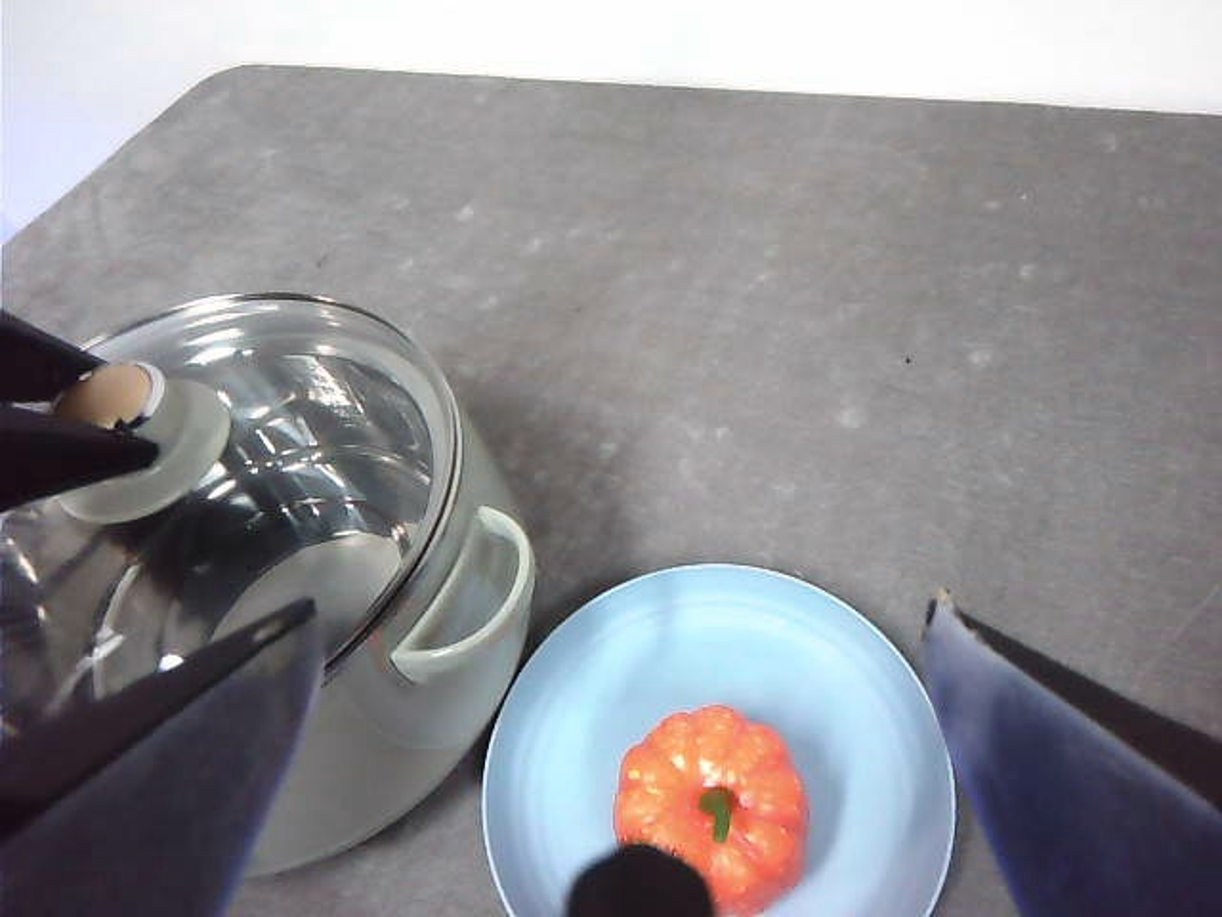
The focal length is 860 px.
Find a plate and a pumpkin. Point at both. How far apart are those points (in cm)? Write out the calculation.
Plate: at (820, 690), depth ≈ 40.1 cm
Pumpkin: at (711, 782), depth ≈ 33.2 cm
Gap across the image ≈ 6.0 cm
Depth gap = 40.1 - 33.2 = 6.9 cm
Total distance = sqrt(gap across the image^2 + depth gap^2) = sqrt(6.0^2 + 6.9^2) = 9.1 cm
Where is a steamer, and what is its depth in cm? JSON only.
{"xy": [413, 709], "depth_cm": 33.8}
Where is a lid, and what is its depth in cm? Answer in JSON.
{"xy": [304, 449], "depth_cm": 45.9}
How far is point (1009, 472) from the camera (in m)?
0.460
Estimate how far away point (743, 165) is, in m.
0.670
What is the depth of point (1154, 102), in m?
0.626
